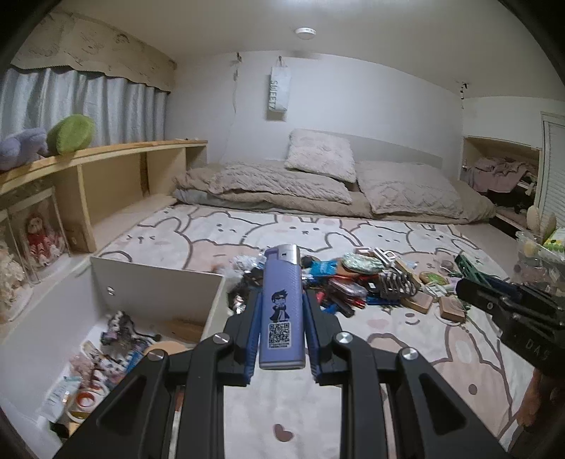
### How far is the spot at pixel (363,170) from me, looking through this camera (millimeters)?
1142 millimeters.

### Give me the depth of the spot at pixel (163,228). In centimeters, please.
67.5 centimeters.

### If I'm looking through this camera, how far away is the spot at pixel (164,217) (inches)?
29.4 inches.

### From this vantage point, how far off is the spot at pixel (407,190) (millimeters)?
978 millimeters.

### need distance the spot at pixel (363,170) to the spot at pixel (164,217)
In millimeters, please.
1057 millimeters.

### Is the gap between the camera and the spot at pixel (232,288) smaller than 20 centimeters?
Nope.

